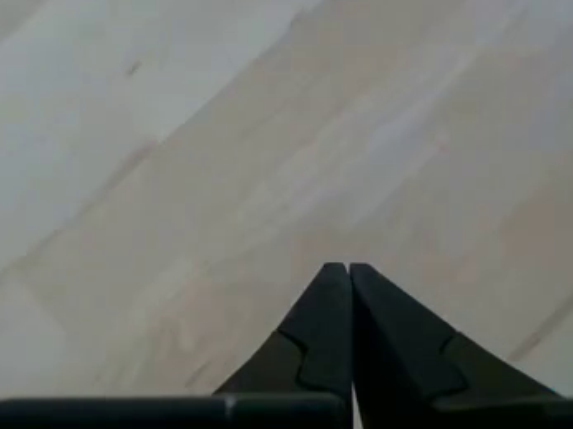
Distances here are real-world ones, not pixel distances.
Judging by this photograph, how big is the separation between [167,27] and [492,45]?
161mm

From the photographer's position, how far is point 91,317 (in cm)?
26.1

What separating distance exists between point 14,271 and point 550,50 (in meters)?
0.284

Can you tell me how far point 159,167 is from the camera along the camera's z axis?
262 mm

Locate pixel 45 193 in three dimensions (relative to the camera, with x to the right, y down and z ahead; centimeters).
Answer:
(-11.8, -1.0, 26.4)

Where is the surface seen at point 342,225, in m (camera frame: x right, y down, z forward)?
(0.027, 0.005, 0.258)

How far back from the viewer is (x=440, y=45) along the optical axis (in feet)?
0.846

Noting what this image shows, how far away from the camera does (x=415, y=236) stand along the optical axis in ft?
0.841

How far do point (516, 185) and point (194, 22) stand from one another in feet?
0.581

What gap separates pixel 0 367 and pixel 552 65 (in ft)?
1.004

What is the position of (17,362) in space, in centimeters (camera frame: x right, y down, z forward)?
(-13.0, 7.1, 26.2)

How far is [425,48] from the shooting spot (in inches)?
10.16

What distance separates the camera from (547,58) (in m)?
0.256

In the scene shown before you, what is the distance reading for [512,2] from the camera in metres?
0.257

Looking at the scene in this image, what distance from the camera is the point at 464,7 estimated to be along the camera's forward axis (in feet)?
0.845

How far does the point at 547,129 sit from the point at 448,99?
0.164ft

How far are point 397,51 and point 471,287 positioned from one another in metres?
0.120

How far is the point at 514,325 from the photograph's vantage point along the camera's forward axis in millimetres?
253
